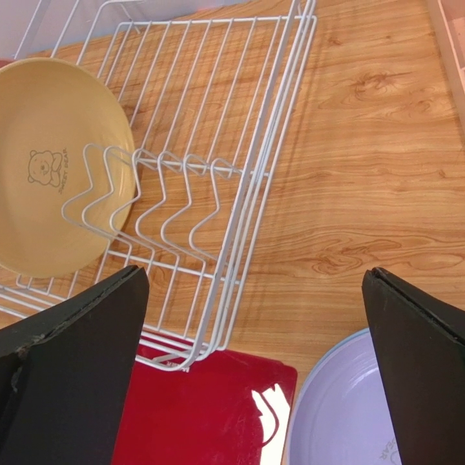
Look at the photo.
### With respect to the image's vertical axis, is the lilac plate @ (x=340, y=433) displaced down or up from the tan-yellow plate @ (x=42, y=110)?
down

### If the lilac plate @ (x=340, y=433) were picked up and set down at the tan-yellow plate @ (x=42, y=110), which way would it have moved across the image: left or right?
left

